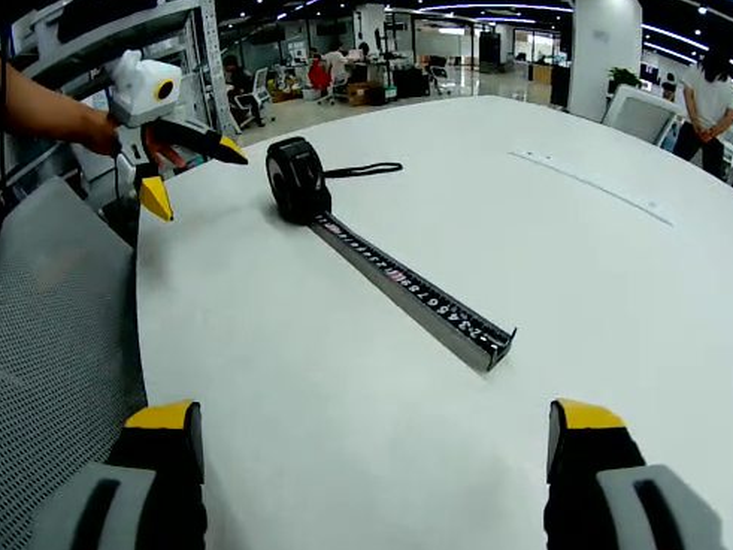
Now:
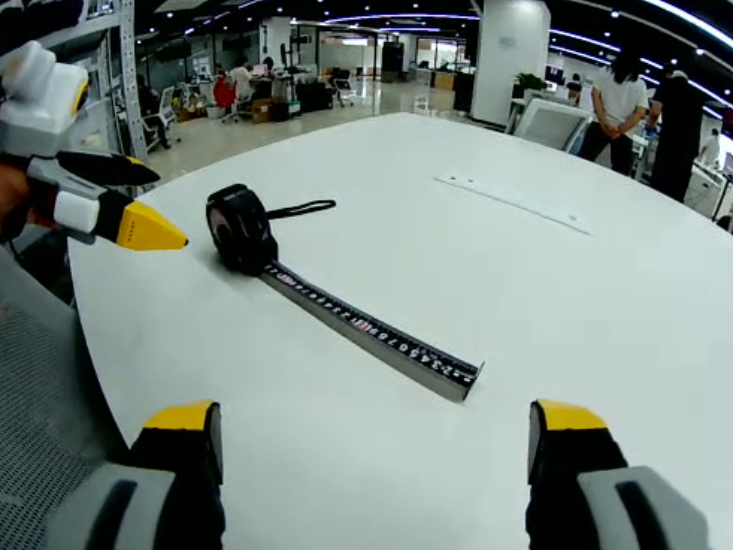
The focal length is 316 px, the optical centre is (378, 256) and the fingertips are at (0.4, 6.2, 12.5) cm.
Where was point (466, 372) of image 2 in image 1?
[495, 338]
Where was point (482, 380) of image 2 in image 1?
[516, 353]
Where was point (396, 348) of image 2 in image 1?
[425, 303]
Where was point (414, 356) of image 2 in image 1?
[442, 313]
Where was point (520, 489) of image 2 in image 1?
[539, 481]
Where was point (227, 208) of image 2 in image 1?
[282, 157]
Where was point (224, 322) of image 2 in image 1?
[265, 263]
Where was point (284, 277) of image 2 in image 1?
[331, 226]
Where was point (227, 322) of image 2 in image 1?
[267, 263]
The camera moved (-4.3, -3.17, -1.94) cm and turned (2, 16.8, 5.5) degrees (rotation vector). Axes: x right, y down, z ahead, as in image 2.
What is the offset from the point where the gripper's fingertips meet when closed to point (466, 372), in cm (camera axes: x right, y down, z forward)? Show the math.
Same point in image 1: (495, 338)
Lens distortion: small
Without the rotation = (495, 338) rotated by (-2, -16.8, -5.5) degrees = (405, 338)
Parallax in x = 405 - 466 = -61 px
Pixels from centre = 405 - 378 = 27 px
Depth = (focal length * move right - pixels from centre * move ahead) / parallax = (316 * (-4.3) - 27 * (-1.94)) / (-61) = (-1358.8 - (-52.38)) / (-61) = -1306.42 / (-61) = 21.4 cm
Right of the camera ~ 6.4 cm
Down from the camera ~ 8.5 cm
From the fingertips = (right, down, depth) - fingertips = (6.4, 8.5, 21.4) - (0.4, 6.2, 12.5) = (6.0, 2.3, 8.9) cm
Between the fingers? no
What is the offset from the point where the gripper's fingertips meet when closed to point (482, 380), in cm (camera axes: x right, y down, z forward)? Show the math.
Same point in image 1: (516, 353)
Lens distortion: noticeable, but triangulation still works here
Without the rotation = (516, 353) rotated by (-2, -16.8, -5.5) degrees = (425, 348)
Parallax in x = 425 - 482 = -57 px
Pixels from centre = 425 - 378 = 47 px
Depth = (focal length * move right - pixels from centre * move ahead) / parallax = (316 * (-4.3) - 47 * (-1.94)) / (-57) = (-1358.8 - (-91.18)) / (-57) = -1267.62 / (-57) = 22.2 cm
Right of the camera ~ 8.1 cm
Down from the camera ~ 9.6 cm
From the fingertips = (right, down, depth) - fingertips = (8.1, 9.6, 22.2) - (0.4, 6.2, 12.5) = (7.7, 3.4, 9.7) cm
Between the fingers? no
